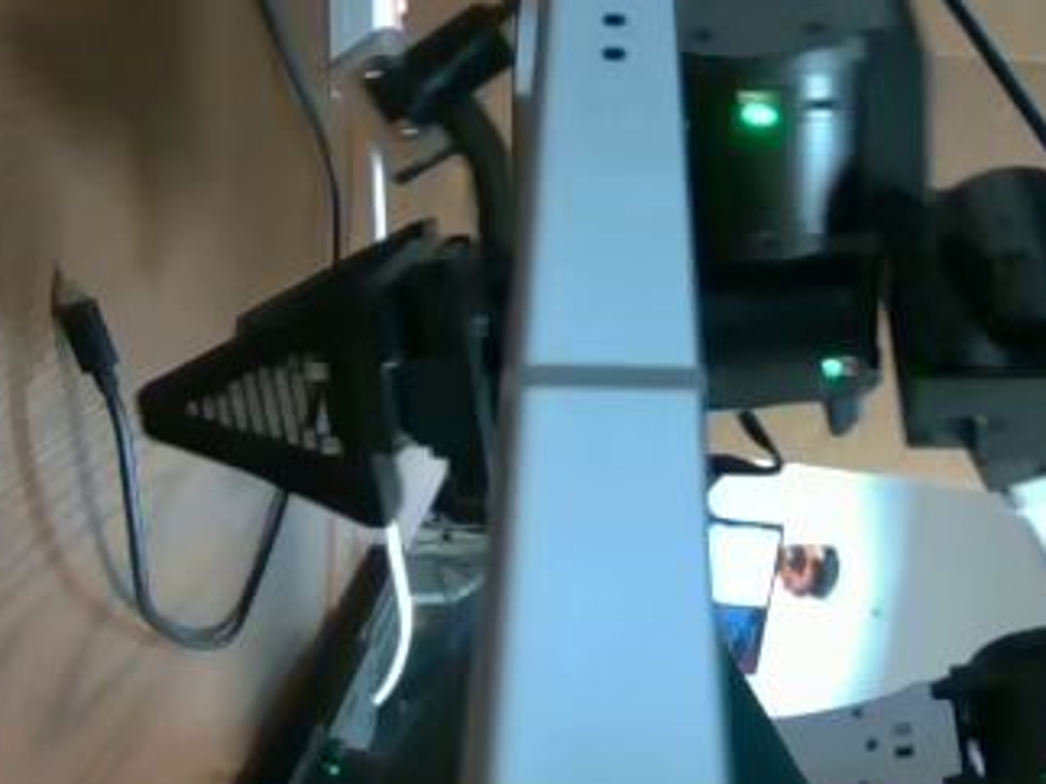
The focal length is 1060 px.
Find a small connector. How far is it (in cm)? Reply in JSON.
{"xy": [79, 319], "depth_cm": 32.6}
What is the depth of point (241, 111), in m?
0.451
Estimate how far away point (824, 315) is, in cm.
28.3
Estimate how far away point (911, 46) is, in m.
0.246
